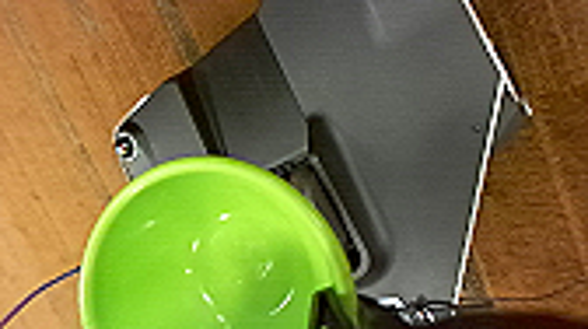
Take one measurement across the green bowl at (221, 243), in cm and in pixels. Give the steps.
Real span ≈ 10.8 cm
Endpoints: (89, 243), (337, 243)
Span in the image = 337 - 89 = 248 px
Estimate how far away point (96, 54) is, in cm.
95.9
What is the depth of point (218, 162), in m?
0.135
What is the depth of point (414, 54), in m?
0.368
